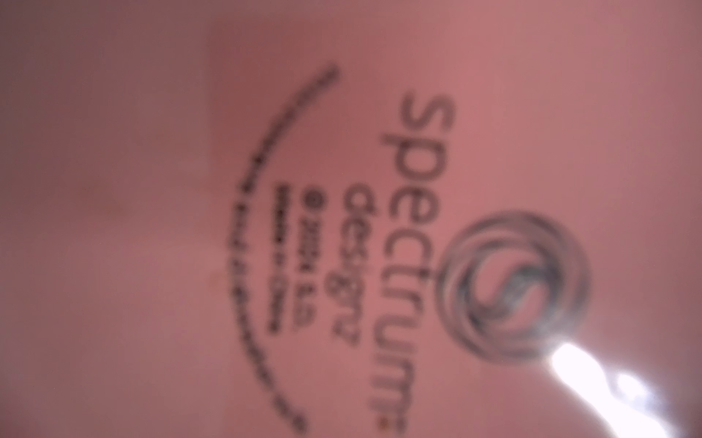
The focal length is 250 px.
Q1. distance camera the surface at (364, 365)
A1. About 4.9 cm from the camera.

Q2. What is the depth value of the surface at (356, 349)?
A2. Roughly 4.9 cm from the viewpoint.

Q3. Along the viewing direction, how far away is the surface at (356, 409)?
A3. It's 5.0 cm away.

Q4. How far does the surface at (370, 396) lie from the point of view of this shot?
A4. It's about 4.9 cm away.

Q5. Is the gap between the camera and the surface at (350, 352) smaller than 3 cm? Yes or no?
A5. No.

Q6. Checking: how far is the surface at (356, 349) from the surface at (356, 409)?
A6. 1.2 cm

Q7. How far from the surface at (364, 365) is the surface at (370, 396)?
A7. Somewhere around 0.6 cm.

